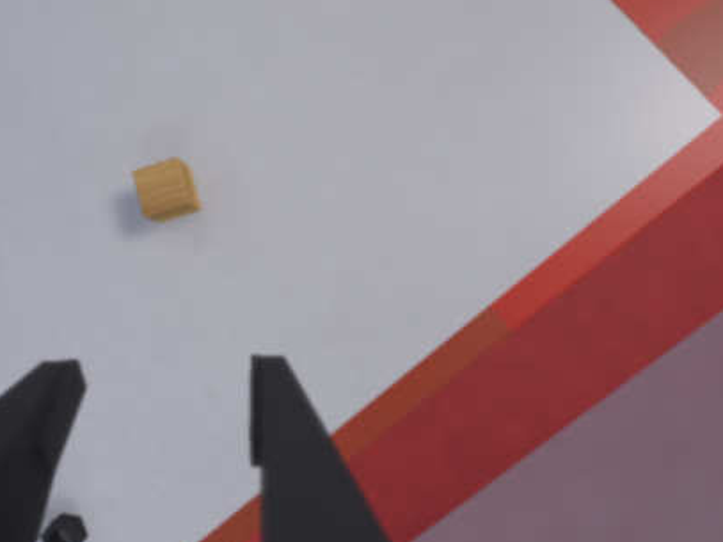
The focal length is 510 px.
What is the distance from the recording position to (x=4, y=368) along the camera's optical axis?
9.78 inches

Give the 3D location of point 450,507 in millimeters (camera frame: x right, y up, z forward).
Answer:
(151, -416, 909)

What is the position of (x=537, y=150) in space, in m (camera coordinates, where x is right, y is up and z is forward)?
(0.080, 0.056, 0.260)

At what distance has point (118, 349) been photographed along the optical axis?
251 mm

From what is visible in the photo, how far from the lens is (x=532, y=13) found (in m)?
0.262

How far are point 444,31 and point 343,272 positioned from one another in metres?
0.125

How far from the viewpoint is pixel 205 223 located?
25.4 centimetres

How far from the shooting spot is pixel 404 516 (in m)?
0.906

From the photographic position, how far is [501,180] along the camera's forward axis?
0.849 feet

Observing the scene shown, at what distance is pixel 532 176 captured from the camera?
10.20 inches

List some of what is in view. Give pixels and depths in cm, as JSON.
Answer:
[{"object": "block", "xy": [166, 191], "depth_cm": 23.1}]

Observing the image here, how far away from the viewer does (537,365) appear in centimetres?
92.1
